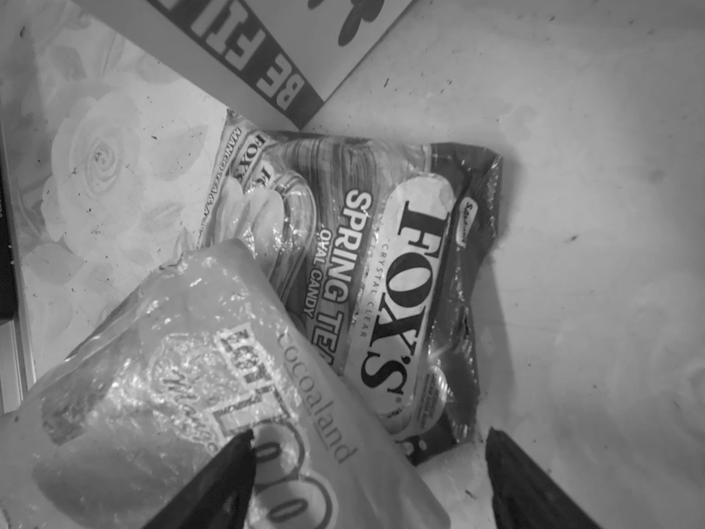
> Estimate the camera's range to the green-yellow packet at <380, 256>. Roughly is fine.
5 inches
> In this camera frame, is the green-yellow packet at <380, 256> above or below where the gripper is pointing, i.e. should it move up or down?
up
